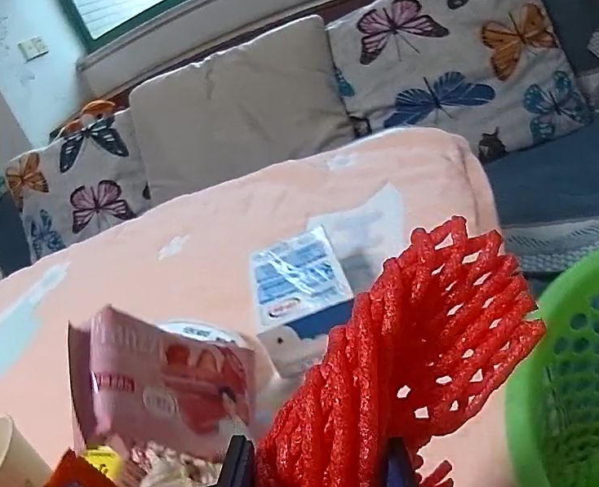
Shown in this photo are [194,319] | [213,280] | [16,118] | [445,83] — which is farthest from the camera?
[16,118]

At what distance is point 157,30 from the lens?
1940 millimetres

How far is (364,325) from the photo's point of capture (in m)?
0.116

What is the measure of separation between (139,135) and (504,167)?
0.953 metres

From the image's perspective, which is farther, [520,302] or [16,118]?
[16,118]

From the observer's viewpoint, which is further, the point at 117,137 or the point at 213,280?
the point at 117,137

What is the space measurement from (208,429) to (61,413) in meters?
0.232

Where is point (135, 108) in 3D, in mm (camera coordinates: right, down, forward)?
(-455, -392, 1334)

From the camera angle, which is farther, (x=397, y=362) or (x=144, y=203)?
(x=144, y=203)

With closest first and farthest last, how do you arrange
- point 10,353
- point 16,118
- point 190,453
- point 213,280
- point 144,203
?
point 190,453 → point 213,280 → point 10,353 → point 144,203 → point 16,118

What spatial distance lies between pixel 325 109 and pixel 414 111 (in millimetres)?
215

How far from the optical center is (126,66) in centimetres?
202.5

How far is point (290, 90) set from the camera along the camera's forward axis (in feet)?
3.921

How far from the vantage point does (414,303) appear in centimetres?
12.1

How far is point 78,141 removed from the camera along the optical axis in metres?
1.346

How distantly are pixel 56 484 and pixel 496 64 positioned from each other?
1165mm

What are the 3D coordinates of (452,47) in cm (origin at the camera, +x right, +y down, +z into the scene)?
(34.6, -46.6, 107.4)

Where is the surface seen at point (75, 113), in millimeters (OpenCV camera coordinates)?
(-937, -575, 1937)

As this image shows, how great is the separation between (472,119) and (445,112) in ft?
0.218

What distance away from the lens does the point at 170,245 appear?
22.97 inches

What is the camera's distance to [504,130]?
3.581ft

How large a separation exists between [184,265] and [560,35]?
1.130 metres

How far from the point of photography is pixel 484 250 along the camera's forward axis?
0.128m
